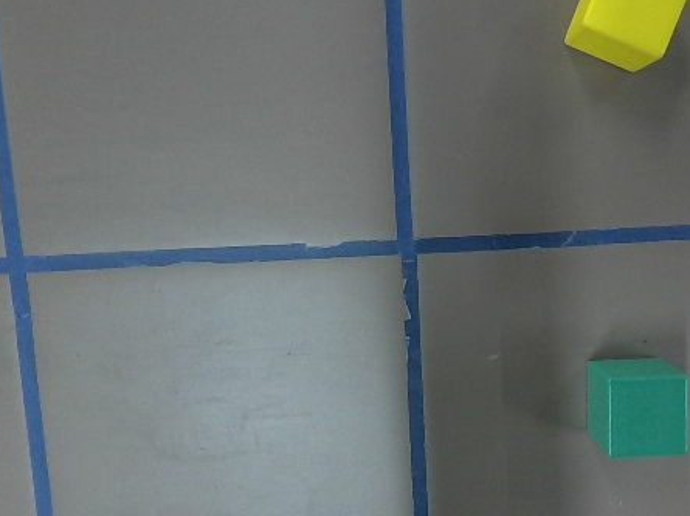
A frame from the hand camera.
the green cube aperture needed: 6.0 cm
